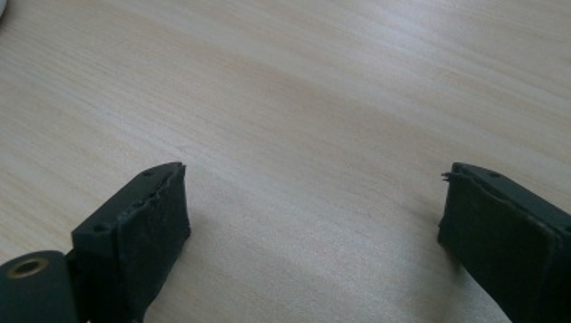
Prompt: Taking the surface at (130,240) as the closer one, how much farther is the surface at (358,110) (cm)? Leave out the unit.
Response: 6.6

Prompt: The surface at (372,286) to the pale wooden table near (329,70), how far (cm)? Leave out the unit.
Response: 8.4

